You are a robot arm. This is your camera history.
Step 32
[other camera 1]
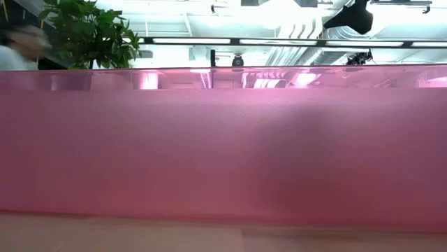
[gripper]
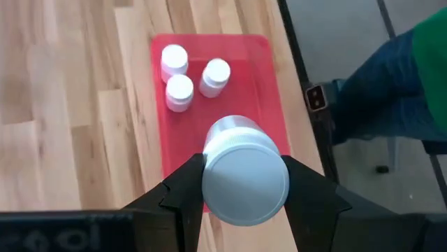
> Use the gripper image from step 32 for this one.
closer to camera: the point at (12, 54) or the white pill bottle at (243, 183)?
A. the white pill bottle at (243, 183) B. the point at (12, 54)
A
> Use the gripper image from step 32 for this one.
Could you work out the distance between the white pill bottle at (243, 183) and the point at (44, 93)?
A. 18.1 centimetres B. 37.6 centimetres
B
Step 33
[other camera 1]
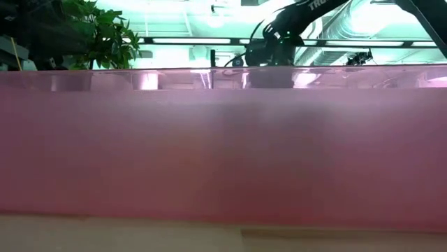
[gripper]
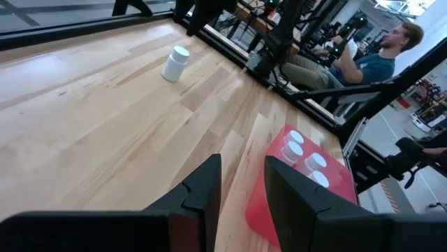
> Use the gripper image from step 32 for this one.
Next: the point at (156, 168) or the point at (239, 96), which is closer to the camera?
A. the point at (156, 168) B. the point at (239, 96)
A
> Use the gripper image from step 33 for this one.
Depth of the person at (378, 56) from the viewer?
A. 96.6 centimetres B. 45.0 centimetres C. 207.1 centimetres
C
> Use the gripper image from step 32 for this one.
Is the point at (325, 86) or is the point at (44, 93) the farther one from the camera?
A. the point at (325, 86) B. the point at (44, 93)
A
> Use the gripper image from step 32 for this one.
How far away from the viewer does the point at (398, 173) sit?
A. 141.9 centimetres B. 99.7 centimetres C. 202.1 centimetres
A
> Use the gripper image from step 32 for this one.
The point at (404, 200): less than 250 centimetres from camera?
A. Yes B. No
A
